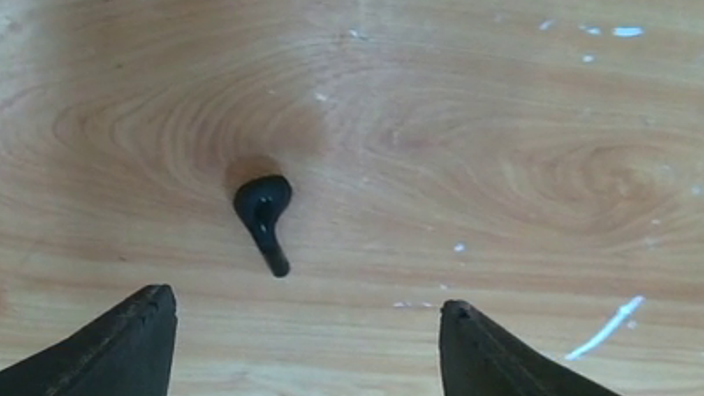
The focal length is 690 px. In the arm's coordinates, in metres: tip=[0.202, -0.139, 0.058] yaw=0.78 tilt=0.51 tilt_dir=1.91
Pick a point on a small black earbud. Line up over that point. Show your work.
Small black earbud: at (264, 198)
Spot straight below the gripper: (267, 231)
Gap right in the image ≈ -0.001 m
Gap up in the image ≈ 0.009 m
Image right, in the arm's axes = (cos(yaw), sin(yaw)) = (cos(0.78), sin(0.78)) = (0.711, 0.703)
Image up, in the arm's axes = (-sin(yaw), cos(yaw)) = (-0.703, 0.711)
Move = gap right * image right + gap up * image up = -0.001 * (0.711, 0.703) + 0.009 * (-0.703, 0.711) = (-0.007, 0.006) m
Target = tip + move = (0.202, -0.139) + (-0.007, 0.006) = (0.195, -0.133) m
Length of the move = sqrt((-0.007)^2 + 0.006^2) = 0.009 m
Already lined up (within 0.02 m)? 0.009 < 0.02, so yes
